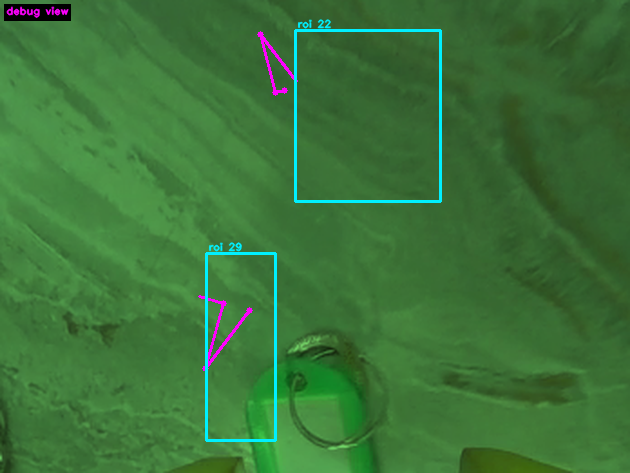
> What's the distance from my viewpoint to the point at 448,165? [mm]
The point at 448,165 sits about 123 mm away.
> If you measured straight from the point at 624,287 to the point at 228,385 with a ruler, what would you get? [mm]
About 74 mm.
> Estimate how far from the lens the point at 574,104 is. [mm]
I'd say 118 mm.
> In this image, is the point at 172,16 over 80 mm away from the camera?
Yes.
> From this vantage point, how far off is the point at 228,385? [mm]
Somewhere near 136 mm.
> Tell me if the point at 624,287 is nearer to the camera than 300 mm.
Yes.
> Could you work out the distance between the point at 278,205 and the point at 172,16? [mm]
That's roughly 40 mm.
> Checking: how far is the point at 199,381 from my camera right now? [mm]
Depth: 137 mm.
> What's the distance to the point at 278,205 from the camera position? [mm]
Around 131 mm.
